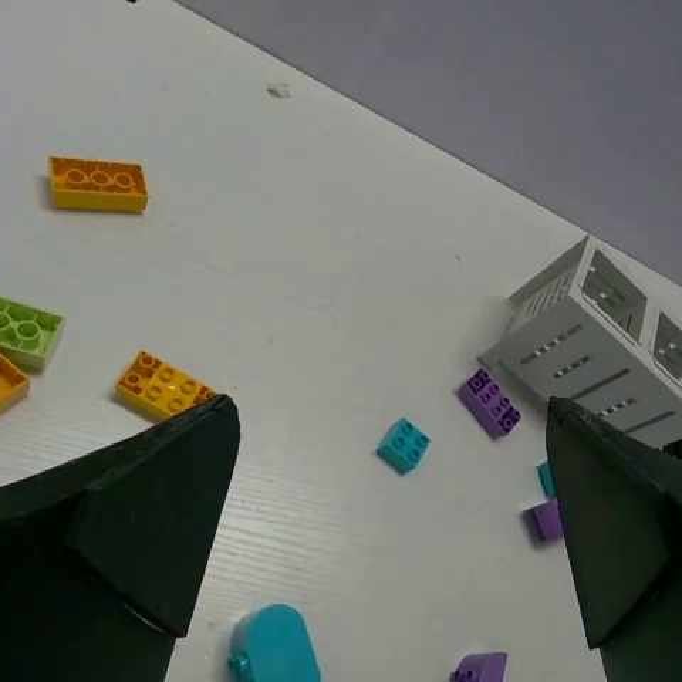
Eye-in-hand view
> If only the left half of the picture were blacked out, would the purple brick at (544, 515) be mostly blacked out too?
no
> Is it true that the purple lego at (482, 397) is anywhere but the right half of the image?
no
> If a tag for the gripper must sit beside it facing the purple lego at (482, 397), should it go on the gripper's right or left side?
right
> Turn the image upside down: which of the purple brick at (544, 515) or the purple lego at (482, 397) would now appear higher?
the purple brick
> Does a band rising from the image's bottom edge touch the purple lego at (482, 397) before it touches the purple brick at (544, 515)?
no
